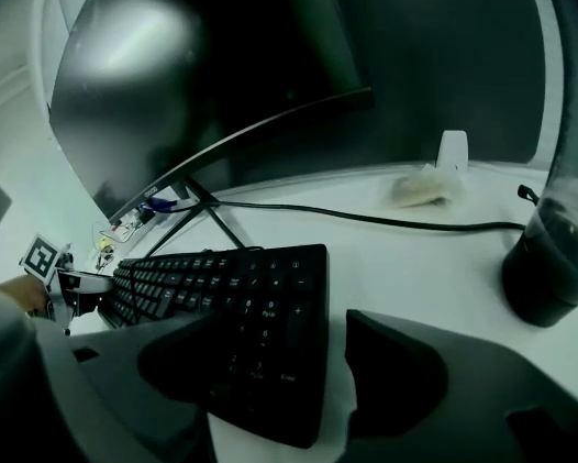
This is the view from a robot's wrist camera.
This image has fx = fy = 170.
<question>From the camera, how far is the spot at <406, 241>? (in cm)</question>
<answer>13.3</answer>
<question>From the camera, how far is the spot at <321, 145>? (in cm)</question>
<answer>21.2</answer>
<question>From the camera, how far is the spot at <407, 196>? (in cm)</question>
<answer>15.5</answer>
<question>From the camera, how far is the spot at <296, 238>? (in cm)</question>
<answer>18.6</answer>
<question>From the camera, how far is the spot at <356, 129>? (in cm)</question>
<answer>17.9</answer>
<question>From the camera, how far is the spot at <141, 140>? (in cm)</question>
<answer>15.3</answer>
